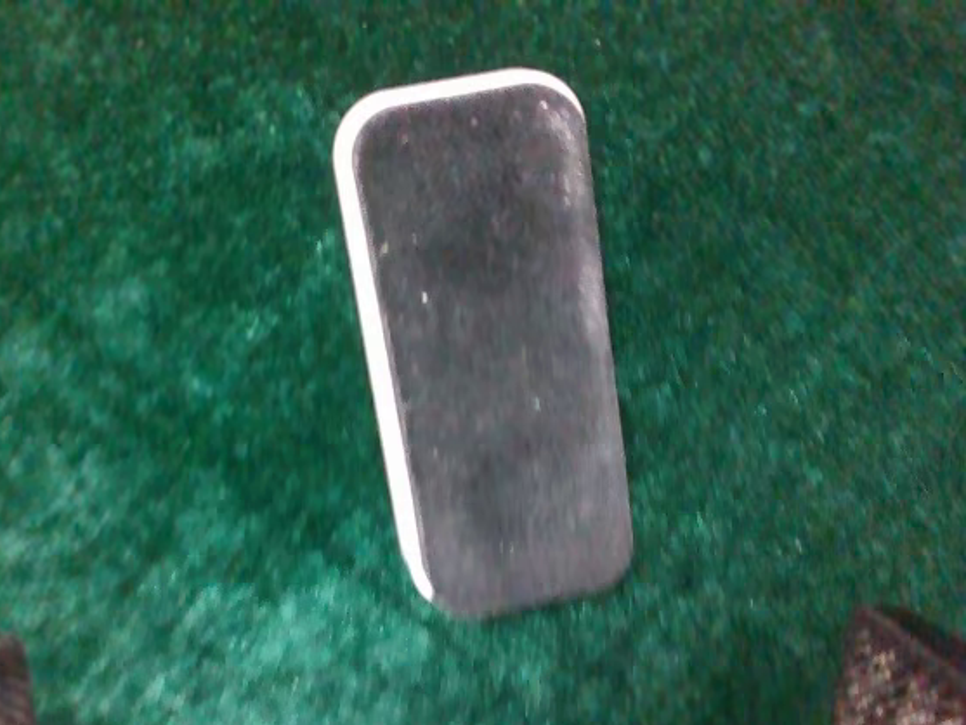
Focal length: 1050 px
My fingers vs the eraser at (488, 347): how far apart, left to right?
0.019 m right
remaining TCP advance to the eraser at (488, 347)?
roughly 0.135 m
